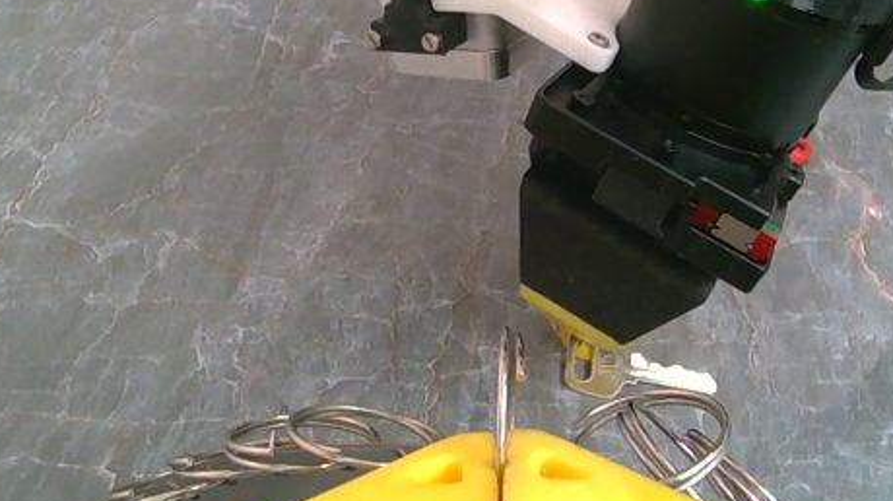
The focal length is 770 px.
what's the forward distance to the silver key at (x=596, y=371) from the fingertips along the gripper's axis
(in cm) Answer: roughly 13.8 cm
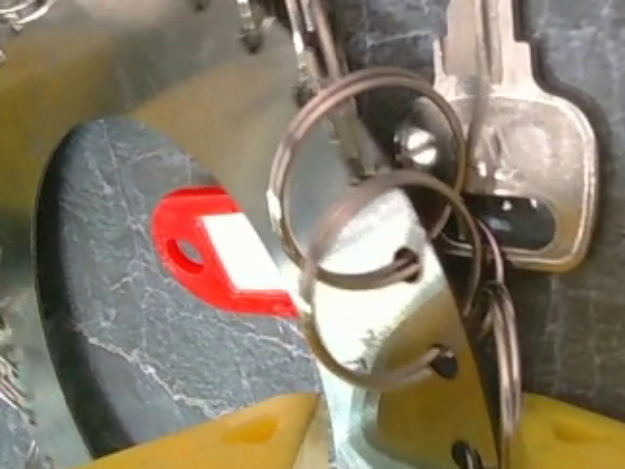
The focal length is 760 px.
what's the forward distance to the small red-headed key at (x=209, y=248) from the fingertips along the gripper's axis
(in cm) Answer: roughly 2.6 cm
